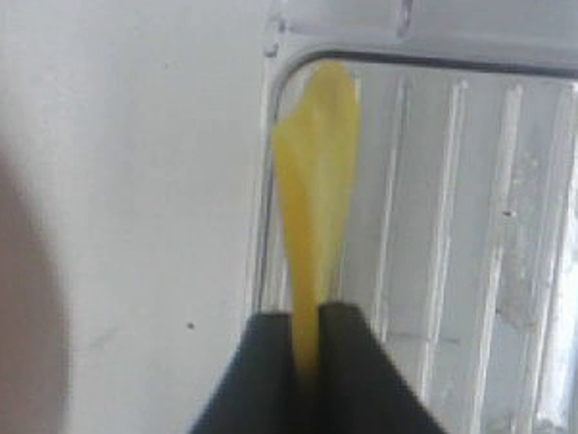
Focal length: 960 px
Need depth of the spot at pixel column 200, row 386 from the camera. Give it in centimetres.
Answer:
approx. 21.0 centimetres
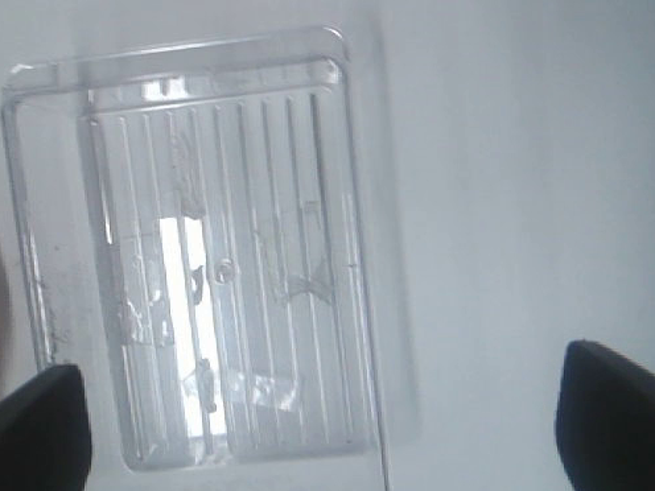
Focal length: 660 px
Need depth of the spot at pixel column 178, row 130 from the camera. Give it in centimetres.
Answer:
approx. 29.4 centimetres
